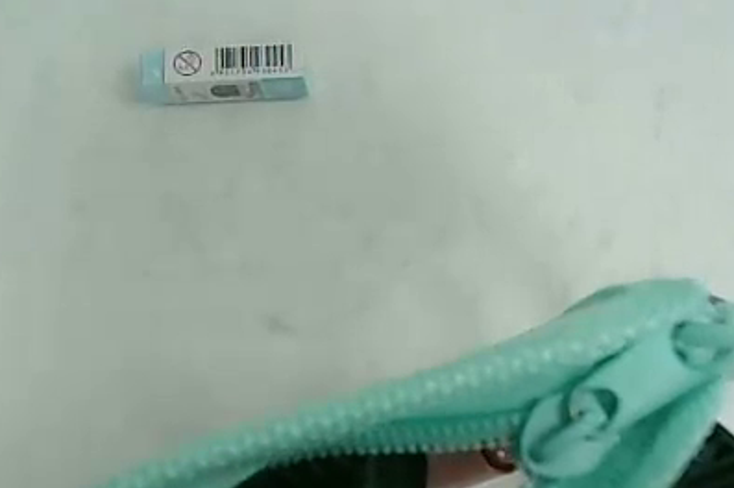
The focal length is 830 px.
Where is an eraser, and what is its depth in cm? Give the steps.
Location: (220, 76)
Edges: (138, 77), (301, 71)
Size in pixels = √((301 − 138)² + (77 − 71)²) = 163 px
True size ≈ 5.5 cm
Distance from the camera = focal length × true size / size in pixels = 830 × 5.5 / 163 = 28.0 cm
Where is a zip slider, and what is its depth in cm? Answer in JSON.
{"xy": [566, 420], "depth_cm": 10.3}
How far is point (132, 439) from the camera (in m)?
0.28
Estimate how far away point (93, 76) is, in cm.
28.9
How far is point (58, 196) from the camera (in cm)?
28.5
